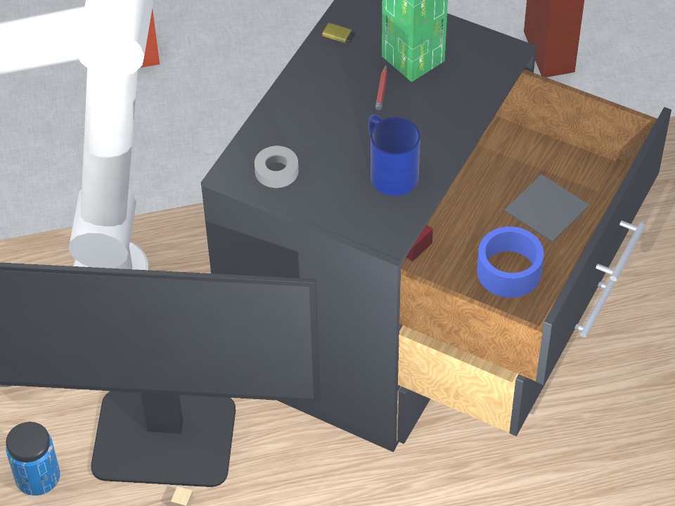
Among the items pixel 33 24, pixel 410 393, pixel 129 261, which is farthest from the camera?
pixel 129 261

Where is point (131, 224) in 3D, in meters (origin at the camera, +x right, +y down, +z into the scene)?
(-0.342, -0.047, 3.079)

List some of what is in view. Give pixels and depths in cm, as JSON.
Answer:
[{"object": "monitor", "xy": [160, 357], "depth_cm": 281.2}, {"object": "plug", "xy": [338, 33], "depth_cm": 284.6}]

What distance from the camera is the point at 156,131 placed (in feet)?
14.946

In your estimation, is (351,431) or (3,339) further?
(351,431)

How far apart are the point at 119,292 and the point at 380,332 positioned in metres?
0.387

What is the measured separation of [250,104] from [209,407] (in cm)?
168.9

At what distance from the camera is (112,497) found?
2948 millimetres

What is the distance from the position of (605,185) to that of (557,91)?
165 mm

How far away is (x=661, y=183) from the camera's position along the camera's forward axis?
3320mm

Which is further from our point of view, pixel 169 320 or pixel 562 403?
pixel 562 403

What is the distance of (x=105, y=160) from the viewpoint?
289.0 centimetres

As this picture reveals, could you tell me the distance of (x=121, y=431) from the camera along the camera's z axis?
3010 mm

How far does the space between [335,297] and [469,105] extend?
0.349 m

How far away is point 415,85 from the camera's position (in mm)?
2793

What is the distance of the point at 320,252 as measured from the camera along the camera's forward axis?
8.729 ft

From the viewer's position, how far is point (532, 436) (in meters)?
3.007

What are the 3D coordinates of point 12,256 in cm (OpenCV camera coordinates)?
(-56.6, 0.6, 323.8)
